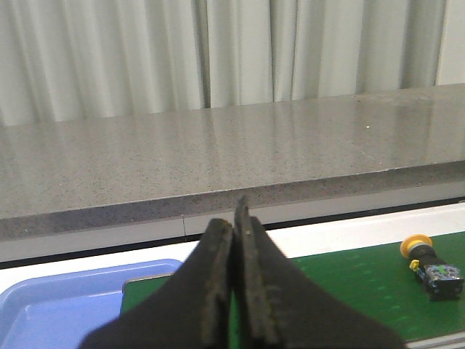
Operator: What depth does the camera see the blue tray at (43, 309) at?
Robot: 51.0 cm
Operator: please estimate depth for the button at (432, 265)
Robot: 40.2 cm
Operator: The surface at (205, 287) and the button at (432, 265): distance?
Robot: 41.0 cm
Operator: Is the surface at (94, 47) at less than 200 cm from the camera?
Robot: yes
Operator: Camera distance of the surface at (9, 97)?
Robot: 107.5 cm
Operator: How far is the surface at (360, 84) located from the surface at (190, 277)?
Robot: 127.9 cm
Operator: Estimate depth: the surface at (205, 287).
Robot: 7.6 cm
